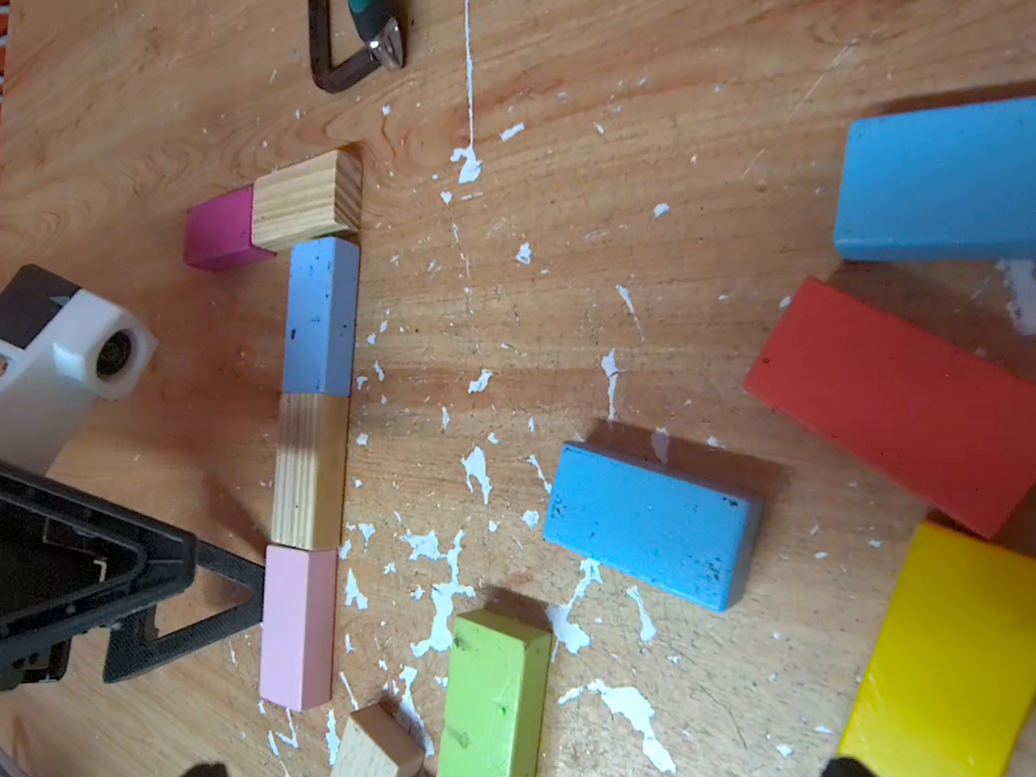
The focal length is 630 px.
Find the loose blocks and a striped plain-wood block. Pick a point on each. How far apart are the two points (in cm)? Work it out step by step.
Loose blocks: at (651, 521), depth ≈ 17.3 cm
Striped plain-wood block: at (307, 200), depth ≈ 27.2 cm
Gap across the image ≈ 17.3 cm
Depth gap = 27.2 - 17.3 = 9.9 cm
Total distance = √(gap across the image² + depth gap²) = √(17.3² + 9.9²) = 19.9 cm
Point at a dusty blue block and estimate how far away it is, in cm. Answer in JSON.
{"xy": [321, 315], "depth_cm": 26.2}
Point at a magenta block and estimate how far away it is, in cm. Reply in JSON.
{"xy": [219, 230], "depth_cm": 31.2}
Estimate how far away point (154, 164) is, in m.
0.39
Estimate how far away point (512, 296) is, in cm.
22.4
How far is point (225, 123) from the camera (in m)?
0.34
